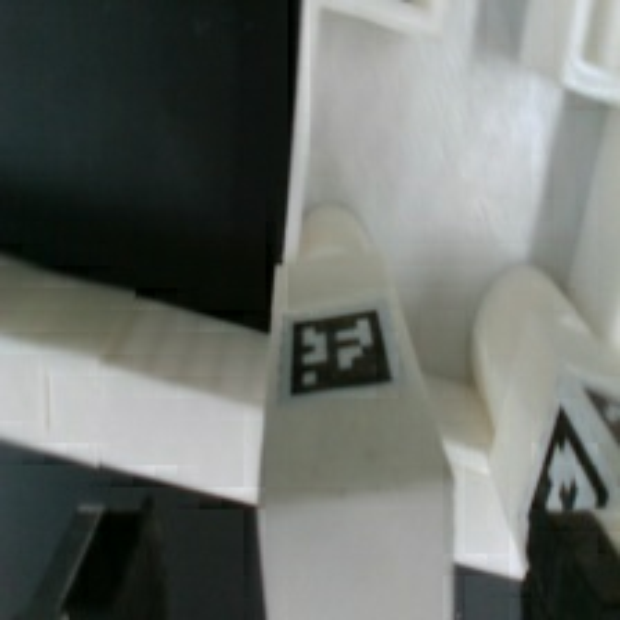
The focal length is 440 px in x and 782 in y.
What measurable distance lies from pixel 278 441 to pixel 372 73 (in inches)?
3.37

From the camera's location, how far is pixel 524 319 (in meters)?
0.132

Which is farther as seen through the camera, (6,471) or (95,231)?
(6,471)

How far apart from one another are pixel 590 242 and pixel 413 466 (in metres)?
0.110

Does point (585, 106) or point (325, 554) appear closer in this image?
point (325, 554)

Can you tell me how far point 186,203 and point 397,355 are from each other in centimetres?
8.7

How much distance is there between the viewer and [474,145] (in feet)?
0.471

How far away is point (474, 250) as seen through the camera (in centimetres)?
15.2

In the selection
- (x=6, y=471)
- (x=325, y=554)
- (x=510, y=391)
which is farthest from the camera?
(x=6, y=471)

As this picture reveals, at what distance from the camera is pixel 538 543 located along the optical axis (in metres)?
0.079

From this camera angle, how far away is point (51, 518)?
0.578ft

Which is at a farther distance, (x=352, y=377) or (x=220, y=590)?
(x=220, y=590)

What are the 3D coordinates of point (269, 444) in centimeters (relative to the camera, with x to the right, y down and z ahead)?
(-0.8, 1.4, 7.6)

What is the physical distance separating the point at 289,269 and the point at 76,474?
0.354 feet

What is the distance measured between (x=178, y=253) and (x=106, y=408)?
0.122 feet

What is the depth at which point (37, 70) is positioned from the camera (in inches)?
5.43

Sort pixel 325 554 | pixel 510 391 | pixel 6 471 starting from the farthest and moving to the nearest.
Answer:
pixel 6 471 → pixel 510 391 → pixel 325 554

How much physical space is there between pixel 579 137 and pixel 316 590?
12.6 centimetres

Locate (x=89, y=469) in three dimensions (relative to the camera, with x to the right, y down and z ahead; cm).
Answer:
(-8.7, 3.6, 17.0)

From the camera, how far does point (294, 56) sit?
13.8cm

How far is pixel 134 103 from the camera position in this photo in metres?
0.141

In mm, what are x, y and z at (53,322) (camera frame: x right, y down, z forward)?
(-81, 3, 137)

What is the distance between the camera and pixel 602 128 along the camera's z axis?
0.143 m
